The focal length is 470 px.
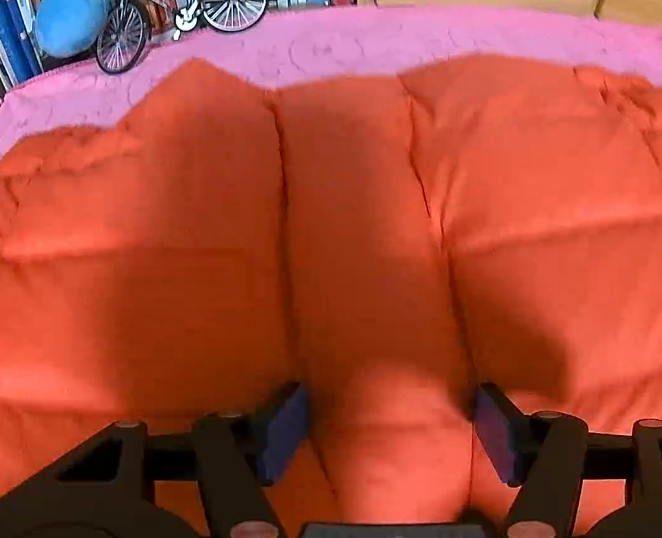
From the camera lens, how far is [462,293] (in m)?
0.16

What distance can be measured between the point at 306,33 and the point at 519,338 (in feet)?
1.06

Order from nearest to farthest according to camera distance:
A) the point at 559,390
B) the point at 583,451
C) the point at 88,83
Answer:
1. the point at 583,451
2. the point at 559,390
3. the point at 88,83

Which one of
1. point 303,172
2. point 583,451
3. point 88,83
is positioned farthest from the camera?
point 88,83

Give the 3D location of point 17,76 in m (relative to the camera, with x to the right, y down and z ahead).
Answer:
(-0.309, -0.184, 0.353)

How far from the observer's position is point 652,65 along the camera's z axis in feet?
1.14

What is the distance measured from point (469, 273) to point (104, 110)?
307 millimetres

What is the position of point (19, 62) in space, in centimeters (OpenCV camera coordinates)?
(-30.1, -19.3, 34.3)

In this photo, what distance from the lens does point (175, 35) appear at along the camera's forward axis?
367 millimetres

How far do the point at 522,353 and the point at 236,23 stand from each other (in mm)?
366

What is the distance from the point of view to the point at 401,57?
13.35 inches

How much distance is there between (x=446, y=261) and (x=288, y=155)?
0.08m

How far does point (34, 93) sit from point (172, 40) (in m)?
0.14

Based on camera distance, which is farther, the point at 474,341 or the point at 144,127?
the point at 144,127

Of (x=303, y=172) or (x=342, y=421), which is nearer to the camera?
(x=342, y=421)

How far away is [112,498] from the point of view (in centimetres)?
6.6

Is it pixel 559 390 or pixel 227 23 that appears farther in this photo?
pixel 227 23

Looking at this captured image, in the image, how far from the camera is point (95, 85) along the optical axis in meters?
0.34

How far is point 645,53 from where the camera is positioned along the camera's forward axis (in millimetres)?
358

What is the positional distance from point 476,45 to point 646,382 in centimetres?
31.5

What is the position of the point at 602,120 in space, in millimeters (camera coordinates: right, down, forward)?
(124, -71, 184)

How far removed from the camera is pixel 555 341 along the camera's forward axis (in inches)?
5.47

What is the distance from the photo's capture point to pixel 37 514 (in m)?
0.06
